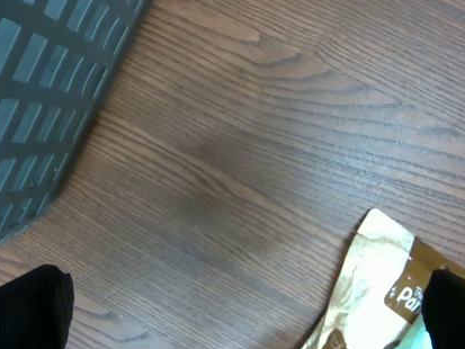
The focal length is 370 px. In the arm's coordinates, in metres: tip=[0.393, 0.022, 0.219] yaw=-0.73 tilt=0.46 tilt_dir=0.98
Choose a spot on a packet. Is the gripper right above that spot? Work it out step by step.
Packet: at (370, 316)
Going straight down, the gripper lands at: (257, 197)
Offset right in the picture: about 0.094 m
Offset up in the picture: about -0.093 m
Picture right, in the arm's axes = (cos(yaw), sin(yaw)) = (cos(-0.73), sin(-0.73)) = (0.745, -0.667)
Picture up, in the arm's axes = (-sin(yaw), cos(yaw)) = (0.667, 0.745)
Move = offset right * picture right + offset up * picture up = 0.094 * (0.745, -0.667) + (-0.093) * (0.667, 0.745) = (0.008, -0.132) m
New position = tip + move = (0.393, 0.022) + (0.008, -0.132) = (0.401, -0.110) m
Distance to move = sqrt(0.008^2 + (-0.132)^2) = 0.132 m
Lined up (within 0.02 m)? 0.132 >= 0.02, so no
